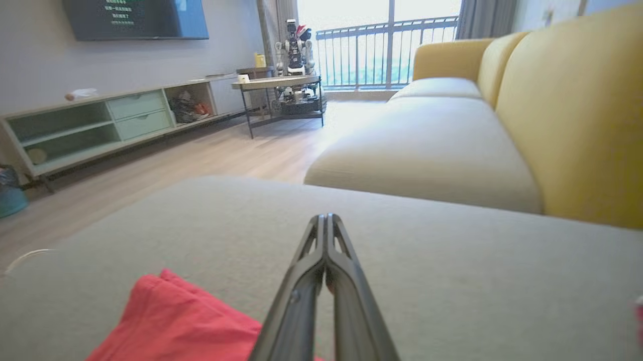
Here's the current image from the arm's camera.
With the surface at (236, 285) as zero, what's the depth of the low cabinet seen at (101, 120)? Report lengths in centimetres.
Answer: 147.1 centimeters.
Tell me the distance between the camera and the yellow sofa seen at (577, 115). Report lengths in centimetres.
Answer: Close to 44.7 centimeters.
Work out how much farther the surface at (416, 57) lies from the camera than the surface at (438, 126) does. Report lengths in centimetres.
Answer: 160.8 centimeters more distance.
Which of these two is further from the camera: the surface at (139, 322), the surface at (249, 96)?
Answer: The surface at (249, 96) is more distant.
Between the surface at (300, 209) and the surface at (383, 46), which is at greater depth?
Answer: The surface at (383, 46), it's more distant.
what's the real distance the surface at (139, 322) to the yellow sofa seen at (577, 115)
Report lengths in centimetres.
Answer: 73.2 centimeters
